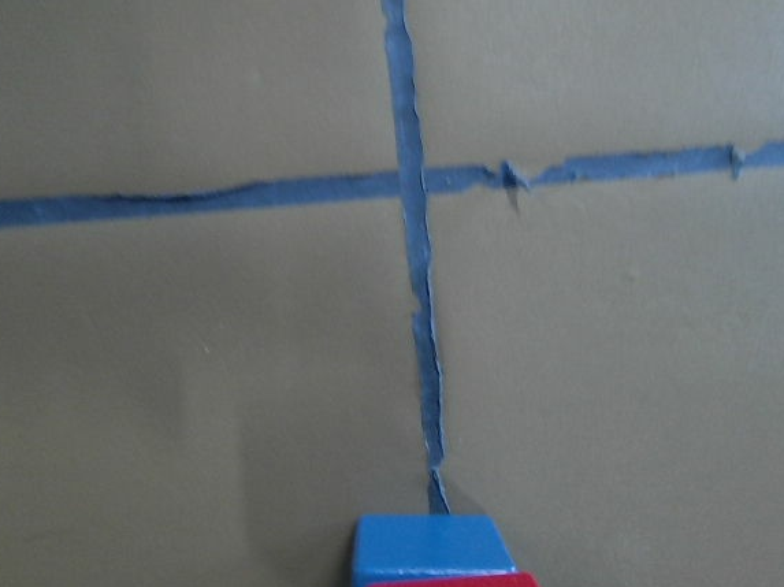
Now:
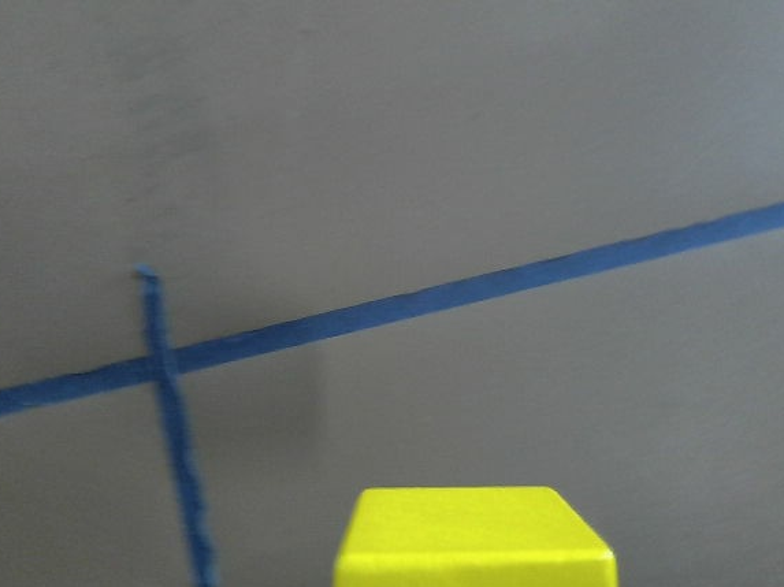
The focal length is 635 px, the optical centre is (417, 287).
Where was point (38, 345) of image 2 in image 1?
out of view
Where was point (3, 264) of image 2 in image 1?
out of view
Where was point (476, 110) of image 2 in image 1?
out of view
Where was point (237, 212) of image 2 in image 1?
out of view
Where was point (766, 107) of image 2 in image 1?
[80, 76]
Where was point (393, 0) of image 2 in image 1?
out of view
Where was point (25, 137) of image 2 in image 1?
out of view
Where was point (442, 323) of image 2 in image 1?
out of view
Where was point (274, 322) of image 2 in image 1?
out of view
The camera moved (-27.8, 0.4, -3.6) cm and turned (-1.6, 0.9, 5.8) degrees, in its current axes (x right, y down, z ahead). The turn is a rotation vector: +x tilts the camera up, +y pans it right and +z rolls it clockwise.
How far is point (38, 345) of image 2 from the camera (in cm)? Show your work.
Match in image 1: out of view, so can't triangulate
Depth by eye: about 24.1 cm
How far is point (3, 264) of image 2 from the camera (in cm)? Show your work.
Match in image 1: out of view, so can't triangulate
Depth by eye: about 24.0 cm
